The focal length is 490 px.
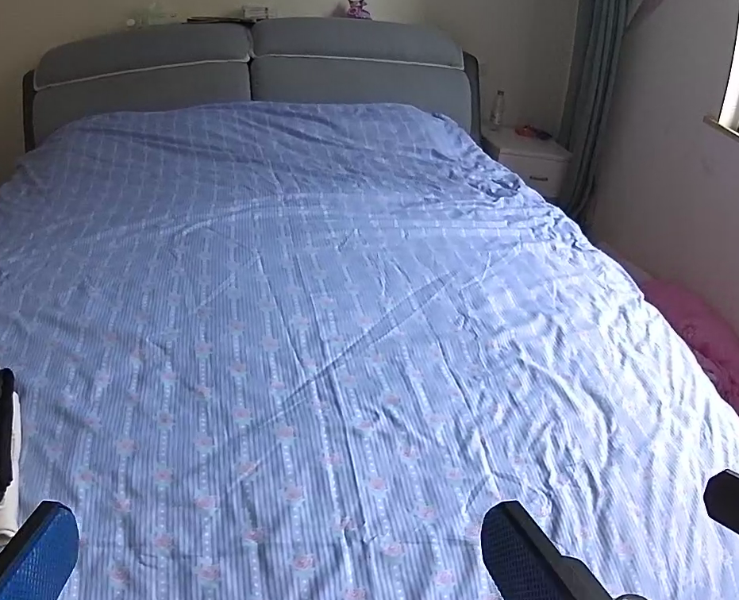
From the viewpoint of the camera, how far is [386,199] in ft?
3.954

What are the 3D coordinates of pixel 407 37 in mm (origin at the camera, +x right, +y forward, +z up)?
(201, 1819, 1085)

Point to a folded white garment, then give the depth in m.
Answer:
(0, 515), 0.344 m

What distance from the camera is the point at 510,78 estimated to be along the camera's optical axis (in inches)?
86.27

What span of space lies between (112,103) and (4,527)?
1691 mm

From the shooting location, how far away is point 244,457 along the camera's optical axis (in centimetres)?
50.2

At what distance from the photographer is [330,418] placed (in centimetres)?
57.0

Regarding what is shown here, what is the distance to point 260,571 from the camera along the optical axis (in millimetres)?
396

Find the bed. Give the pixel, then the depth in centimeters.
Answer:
(286,344), 68.0 centimeters

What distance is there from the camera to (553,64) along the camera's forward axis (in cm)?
216.9

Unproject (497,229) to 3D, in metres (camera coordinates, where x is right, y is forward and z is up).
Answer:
(0.312, 1.155, 0.174)

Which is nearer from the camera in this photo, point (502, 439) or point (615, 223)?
point (502, 439)

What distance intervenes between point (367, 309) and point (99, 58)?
5.338 ft

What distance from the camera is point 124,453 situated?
0.476 m

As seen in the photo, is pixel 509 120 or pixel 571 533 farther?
pixel 509 120

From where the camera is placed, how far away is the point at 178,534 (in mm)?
411

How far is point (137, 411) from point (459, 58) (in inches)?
75.62

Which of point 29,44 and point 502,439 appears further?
point 29,44

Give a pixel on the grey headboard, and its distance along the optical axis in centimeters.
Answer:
[254, 67], 172.6 centimeters

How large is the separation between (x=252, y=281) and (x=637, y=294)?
2.842 ft
